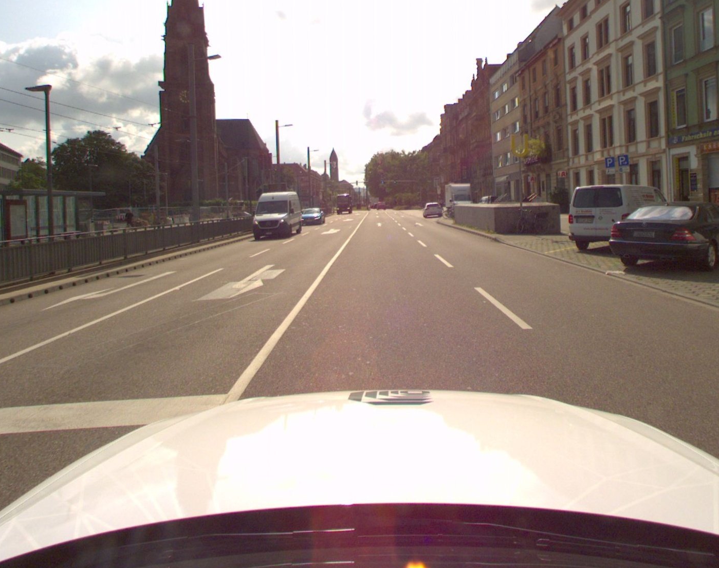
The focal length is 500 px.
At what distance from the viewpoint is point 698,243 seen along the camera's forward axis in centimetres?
1096

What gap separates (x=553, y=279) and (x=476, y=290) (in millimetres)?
1973

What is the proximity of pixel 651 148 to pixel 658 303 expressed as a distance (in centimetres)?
2608

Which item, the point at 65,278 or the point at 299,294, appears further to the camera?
the point at 65,278

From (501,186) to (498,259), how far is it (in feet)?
174

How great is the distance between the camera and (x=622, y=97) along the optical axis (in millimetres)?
30696

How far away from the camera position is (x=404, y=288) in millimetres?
9132

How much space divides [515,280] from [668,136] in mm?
23274

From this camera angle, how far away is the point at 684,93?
80.1 ft

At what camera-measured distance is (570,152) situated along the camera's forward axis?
131 feet

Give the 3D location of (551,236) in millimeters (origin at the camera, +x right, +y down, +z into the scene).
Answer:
(8306, -2011, 21000)

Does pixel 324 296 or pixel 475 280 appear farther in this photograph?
pixel 475 280

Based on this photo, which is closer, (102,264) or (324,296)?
(324,296)

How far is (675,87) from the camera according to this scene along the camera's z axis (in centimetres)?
2506

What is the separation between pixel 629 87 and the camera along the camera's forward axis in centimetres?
2949

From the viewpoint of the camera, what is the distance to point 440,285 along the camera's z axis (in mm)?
9506

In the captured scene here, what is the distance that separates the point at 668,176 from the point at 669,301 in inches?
950

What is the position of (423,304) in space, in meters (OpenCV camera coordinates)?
(1.02, 0.28, 7.79)

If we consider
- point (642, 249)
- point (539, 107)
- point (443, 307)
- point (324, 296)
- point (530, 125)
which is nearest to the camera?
point (443, 307)

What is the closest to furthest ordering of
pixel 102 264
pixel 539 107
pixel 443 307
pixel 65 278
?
pixel 443 307
pixel 65 278
pixel 102 264
pixel 539 107

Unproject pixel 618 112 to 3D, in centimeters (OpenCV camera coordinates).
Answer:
(1754, -1128, 3138)

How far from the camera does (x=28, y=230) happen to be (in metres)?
27.1

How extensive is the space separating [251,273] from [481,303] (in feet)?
22.1
